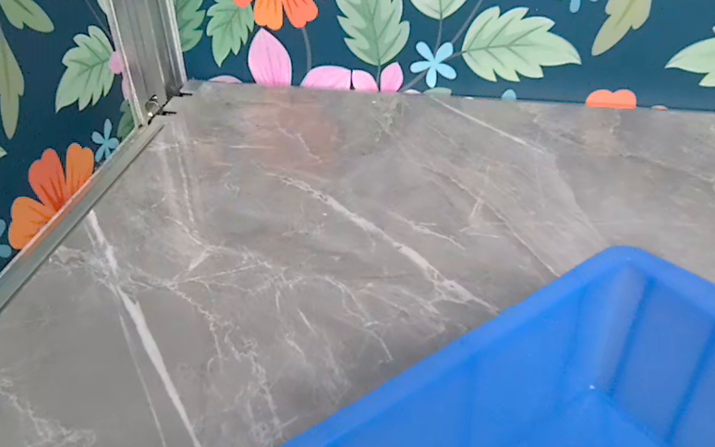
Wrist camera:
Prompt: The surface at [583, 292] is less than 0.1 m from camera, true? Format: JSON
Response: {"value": false}

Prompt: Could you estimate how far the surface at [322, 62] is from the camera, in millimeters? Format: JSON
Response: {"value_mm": 491}

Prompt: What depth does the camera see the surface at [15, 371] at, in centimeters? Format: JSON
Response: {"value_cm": 25.9}

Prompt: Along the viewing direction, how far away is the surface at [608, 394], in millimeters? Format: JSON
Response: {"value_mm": 231}

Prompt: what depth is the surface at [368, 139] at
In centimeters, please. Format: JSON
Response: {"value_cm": 40.4}

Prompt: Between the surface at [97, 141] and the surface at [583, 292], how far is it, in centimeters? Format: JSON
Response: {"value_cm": 38.4}

